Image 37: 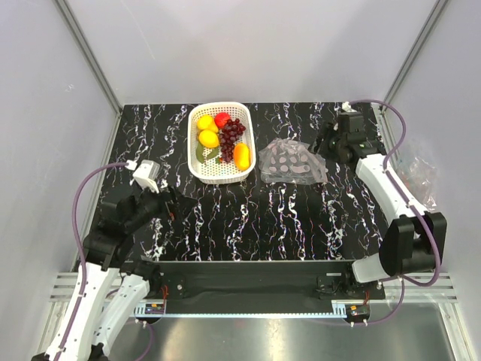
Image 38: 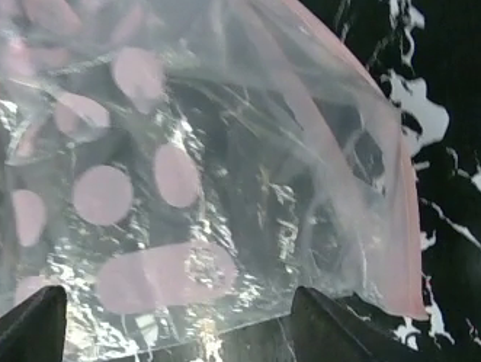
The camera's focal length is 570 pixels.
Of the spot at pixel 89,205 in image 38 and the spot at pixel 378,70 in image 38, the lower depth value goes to the spot at pixel 89,205 in image 38.
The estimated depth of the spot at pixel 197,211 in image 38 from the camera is 9 inches.
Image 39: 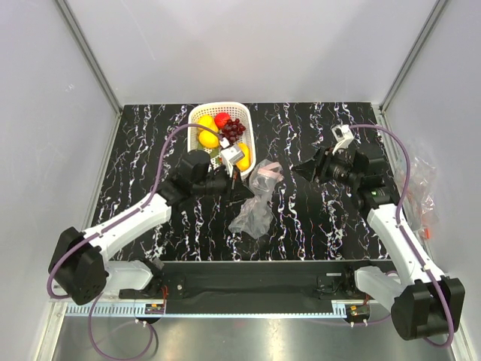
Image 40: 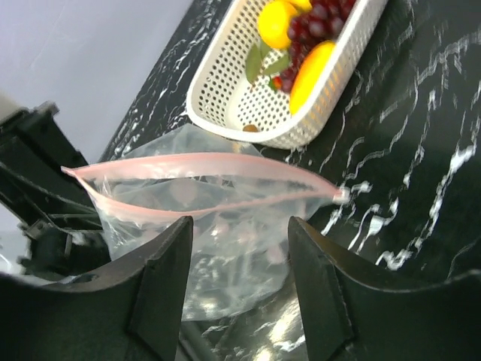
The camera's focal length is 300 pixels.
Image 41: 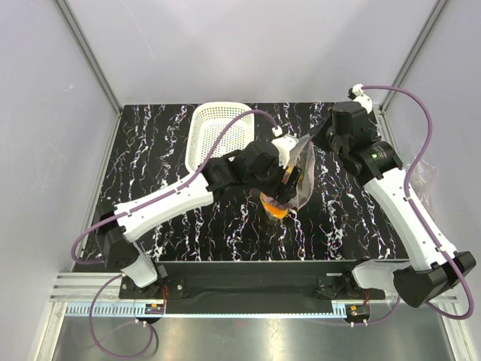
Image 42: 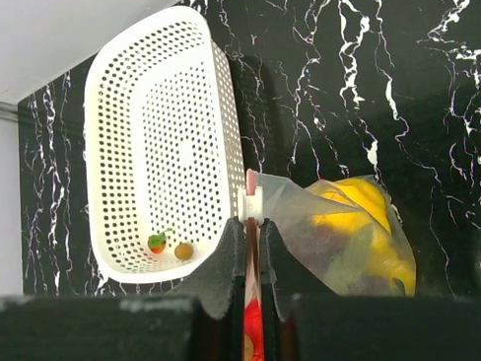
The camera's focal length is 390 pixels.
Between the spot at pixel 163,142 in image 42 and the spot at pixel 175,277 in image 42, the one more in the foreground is the spot at pixel 175,277 in image 42.
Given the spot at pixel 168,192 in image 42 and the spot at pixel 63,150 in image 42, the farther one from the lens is the spot at pixel 63,150 in image 42.
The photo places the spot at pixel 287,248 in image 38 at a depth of 9 inches.
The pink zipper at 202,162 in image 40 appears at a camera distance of 8 inches.
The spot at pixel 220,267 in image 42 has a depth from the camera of 4 inches.
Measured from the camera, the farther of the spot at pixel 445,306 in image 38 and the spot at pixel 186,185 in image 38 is the spot at pixel 445,306 in image 38.
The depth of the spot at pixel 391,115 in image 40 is 14 inches.
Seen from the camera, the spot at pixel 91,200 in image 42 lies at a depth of 22 inches.
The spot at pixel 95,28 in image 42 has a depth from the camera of 27 inches.
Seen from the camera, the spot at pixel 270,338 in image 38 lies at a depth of 12 inches.
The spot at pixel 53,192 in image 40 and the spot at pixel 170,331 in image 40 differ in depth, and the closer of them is the spot at pixel 170,331 in image 40.
